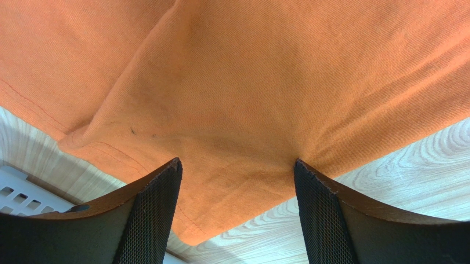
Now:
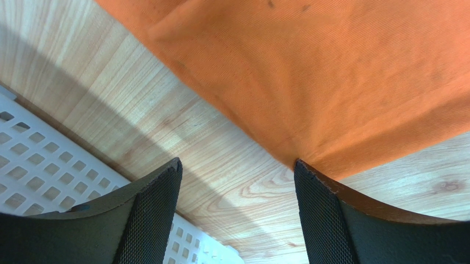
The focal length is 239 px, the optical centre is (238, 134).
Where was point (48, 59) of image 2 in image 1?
[53, 150]
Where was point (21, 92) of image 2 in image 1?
[32, 172]
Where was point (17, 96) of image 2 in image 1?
[28, 175]
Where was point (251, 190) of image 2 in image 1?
[229, 234]
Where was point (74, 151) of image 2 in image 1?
hidden
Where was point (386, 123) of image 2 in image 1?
hidden
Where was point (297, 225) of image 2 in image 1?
[274, 257]
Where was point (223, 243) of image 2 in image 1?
out of view
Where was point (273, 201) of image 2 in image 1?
[249, 240]
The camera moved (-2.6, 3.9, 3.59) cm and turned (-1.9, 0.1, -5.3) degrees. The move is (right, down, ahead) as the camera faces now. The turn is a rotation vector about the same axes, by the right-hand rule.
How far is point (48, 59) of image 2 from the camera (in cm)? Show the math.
Match in image 1: (53, 150)
Lens distortion: small
Without the rotation = (53, 150) rotated by (1.9, -0.1, 5.3) degrees = (52, 125)
Shift in y = 125 − 59 = 66 px
Pixels from centre = 125 − 134 = -9 px
Depth = (focal length × move down − pixels from centre × move ahead) ÷ shift = (239 × 3.9 − (-9) × 3.59) ÷ 66 = (932.1 − (-32.31)) ÷ 66 = 964.41 ÷ 66 = 14.6 cm
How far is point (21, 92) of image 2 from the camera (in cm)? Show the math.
Match in image 1: (32, 172)
Lens distortion: small
Without the rotation = (32, 172) rotated by (1.9, -0.1, 5.3) degrees = (30, 145)
Shift in y = 145 − 92 = 53 px
Pixels from centre = 145 − 134 = 11 px
Depth = (focal length × move down − pixels from centre × move ahead) ÷ shift = (239 × 3.9 − 11 × 3.59) ÷ 53 = (932.1 − 39.49) ÷ 53 = 892.61 ÷ 53 = 16.8 cm
